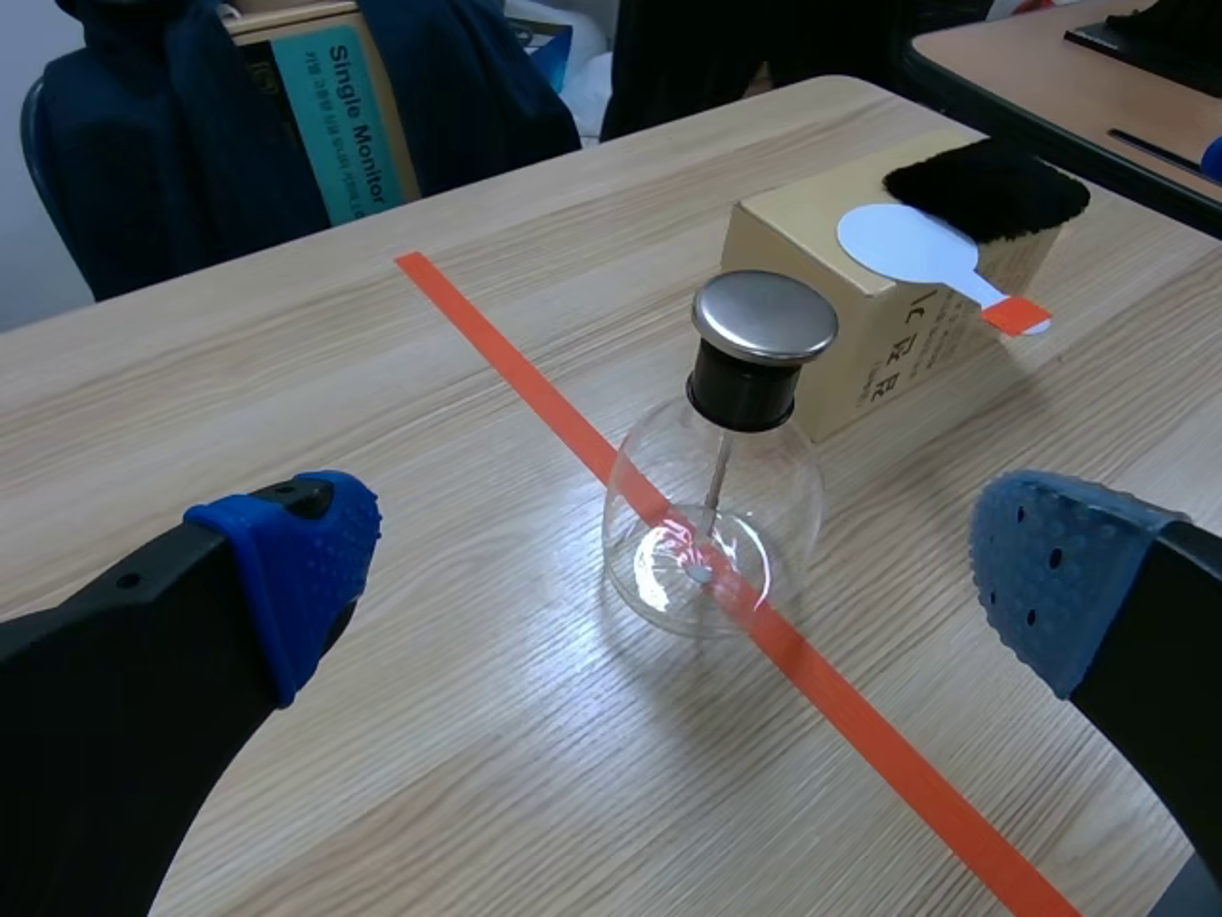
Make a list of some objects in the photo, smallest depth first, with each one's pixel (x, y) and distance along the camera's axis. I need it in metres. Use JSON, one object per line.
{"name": "orange tape strip", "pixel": [1005, 872], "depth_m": 0.281}
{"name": "clear glass bottle", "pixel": [713, 509], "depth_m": 0.290}
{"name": "orange tape strip", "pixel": [1014, 316], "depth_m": 0.330}
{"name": "white paper paddle", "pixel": [904, 243], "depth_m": 0.369}
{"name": "brown cardboard box", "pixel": [892, 335], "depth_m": 0.386}
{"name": "black chair", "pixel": [31, 121], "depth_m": 0.520}
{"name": "dark blue jacket", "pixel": [161, 157], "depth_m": 0.521}
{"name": "brown cardboard box", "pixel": [321, 65], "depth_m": 0.541}

